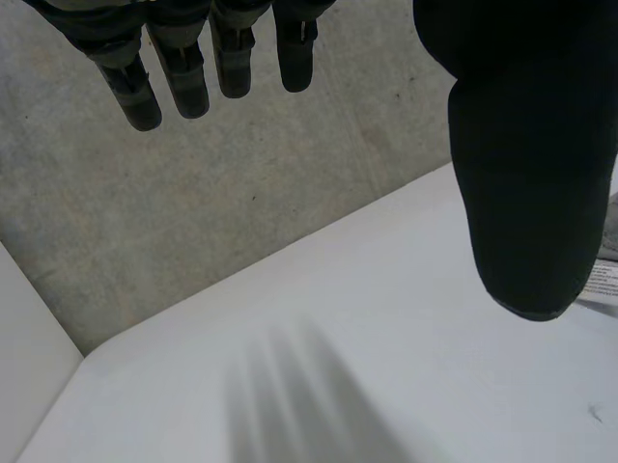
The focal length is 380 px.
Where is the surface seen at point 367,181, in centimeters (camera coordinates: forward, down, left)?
(68.5, -9.6, -10.4)

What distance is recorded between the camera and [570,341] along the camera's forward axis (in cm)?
20.9

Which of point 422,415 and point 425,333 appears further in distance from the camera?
point 425,333

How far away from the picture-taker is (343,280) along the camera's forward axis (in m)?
0.44

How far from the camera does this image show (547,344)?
8.47 inches

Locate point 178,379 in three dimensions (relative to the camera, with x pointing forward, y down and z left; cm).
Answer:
(40.0, 15.4, 14.0)

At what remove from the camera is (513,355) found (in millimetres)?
220

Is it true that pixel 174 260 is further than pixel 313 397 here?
Yes

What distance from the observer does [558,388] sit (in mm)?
187

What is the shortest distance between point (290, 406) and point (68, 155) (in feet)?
1.66

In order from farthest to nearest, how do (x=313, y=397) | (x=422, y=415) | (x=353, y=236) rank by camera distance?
(x=353, y=236)
(x=313, y=397)
(x=422, y=415)

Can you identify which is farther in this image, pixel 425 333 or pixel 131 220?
pixel 131 220

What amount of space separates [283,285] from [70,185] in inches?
14.18

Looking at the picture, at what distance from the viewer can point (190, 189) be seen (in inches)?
24.06

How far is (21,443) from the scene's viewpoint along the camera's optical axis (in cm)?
40.8

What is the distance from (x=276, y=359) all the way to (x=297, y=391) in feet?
0.20

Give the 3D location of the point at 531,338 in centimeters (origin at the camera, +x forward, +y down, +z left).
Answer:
(22.5, 6.2, -13.3)

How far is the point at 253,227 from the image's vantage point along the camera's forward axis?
647 mm

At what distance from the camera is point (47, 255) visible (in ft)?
1.88

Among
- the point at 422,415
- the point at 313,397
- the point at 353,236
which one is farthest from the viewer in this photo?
the point at 353,236

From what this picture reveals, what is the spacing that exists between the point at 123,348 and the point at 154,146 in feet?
1.01

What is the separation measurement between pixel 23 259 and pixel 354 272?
0.50m

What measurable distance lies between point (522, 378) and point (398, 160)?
0.54 metres
